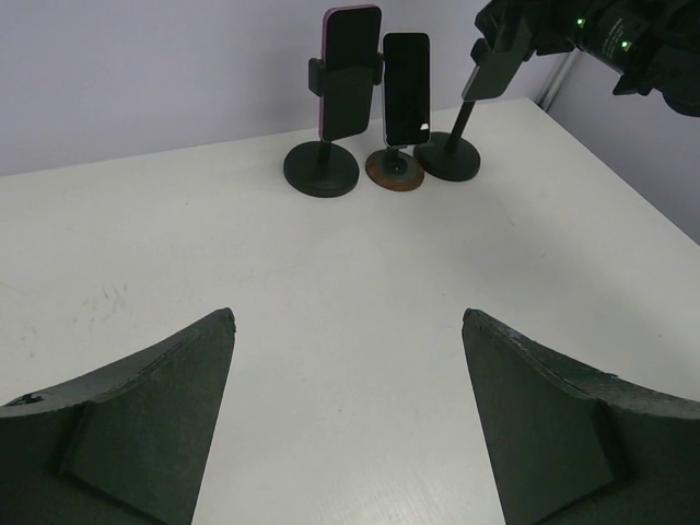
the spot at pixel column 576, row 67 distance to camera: 32.9in
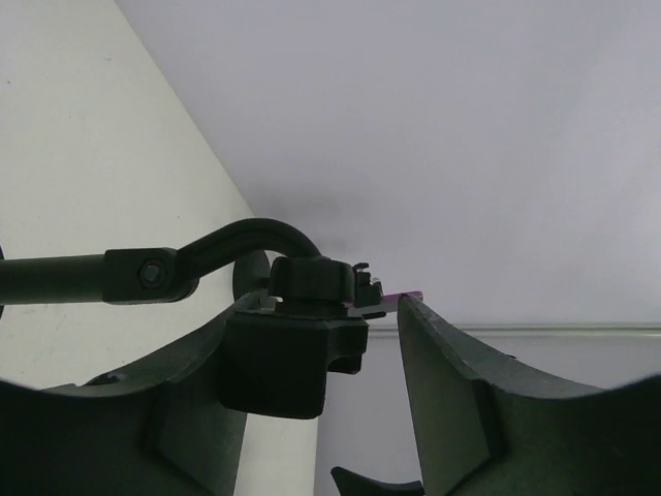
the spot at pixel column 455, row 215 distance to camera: 24.0in
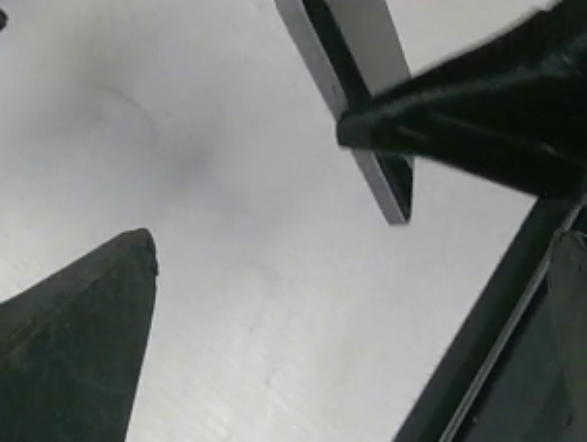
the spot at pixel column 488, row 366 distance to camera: 19.5in
